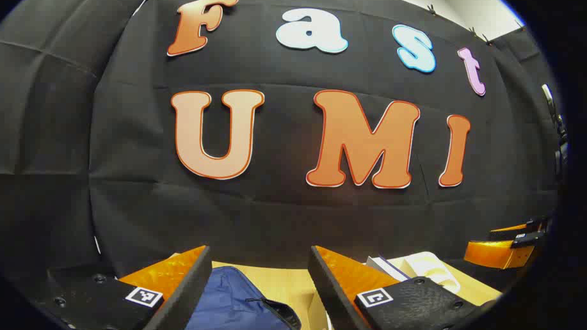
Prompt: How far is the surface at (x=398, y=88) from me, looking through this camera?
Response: 62.2 centimetres

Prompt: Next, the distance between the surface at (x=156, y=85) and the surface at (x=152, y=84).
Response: 2.1 centimetres

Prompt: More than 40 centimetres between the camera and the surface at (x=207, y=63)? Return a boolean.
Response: True

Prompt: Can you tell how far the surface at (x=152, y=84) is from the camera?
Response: 56.2 centimetres

